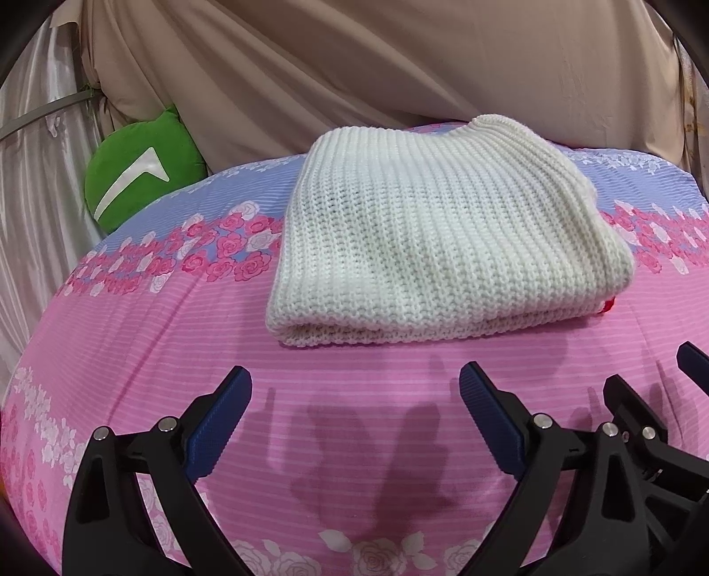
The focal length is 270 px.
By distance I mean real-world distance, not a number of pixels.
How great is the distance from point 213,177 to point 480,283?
0.45m

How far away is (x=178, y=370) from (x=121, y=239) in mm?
394

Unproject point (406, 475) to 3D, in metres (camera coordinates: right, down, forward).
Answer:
(0.025, 0.078, 0.099)

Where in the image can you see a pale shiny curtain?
(30, 187)

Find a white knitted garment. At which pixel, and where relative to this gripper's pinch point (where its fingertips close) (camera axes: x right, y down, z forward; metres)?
(438, 248), offset (0.044, -0.058, 0.001)

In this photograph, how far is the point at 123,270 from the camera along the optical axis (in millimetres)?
281

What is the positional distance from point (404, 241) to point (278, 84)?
1.527 ft

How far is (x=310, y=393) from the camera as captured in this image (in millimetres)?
136

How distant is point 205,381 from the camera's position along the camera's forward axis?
0.15 meters

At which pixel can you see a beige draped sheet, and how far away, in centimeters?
(377, 74), 34.9 centimeters

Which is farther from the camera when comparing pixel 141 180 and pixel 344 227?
pixel 141 180

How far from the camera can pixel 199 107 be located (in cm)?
40.4

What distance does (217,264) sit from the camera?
0.23 m

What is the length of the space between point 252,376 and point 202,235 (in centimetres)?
20.0

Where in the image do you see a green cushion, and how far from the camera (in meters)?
[136, 173], 0.419 meters

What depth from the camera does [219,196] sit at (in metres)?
0.34

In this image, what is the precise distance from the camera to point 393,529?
0.269 feet

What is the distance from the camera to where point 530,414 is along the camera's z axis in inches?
2.72

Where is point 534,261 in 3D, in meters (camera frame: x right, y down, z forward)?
(0.092, -0.017, 0.115)

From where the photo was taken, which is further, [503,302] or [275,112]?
[275,112]
